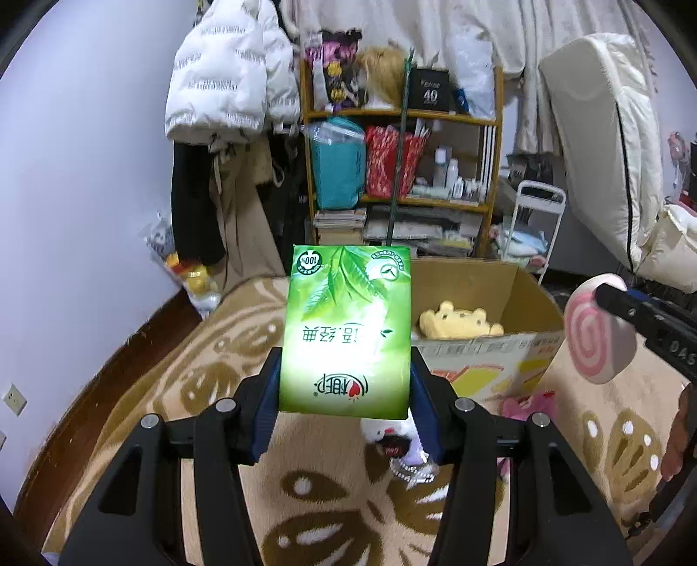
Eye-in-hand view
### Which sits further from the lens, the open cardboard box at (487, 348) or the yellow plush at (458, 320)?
The yellow plush

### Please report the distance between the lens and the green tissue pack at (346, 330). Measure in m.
Approximately 0.102 m

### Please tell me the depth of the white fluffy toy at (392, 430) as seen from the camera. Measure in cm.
Approximately 21.2 cm

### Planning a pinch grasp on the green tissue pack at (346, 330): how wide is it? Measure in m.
Approximately 0.049 m

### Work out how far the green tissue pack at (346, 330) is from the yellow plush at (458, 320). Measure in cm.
Approximately 27.2 cm

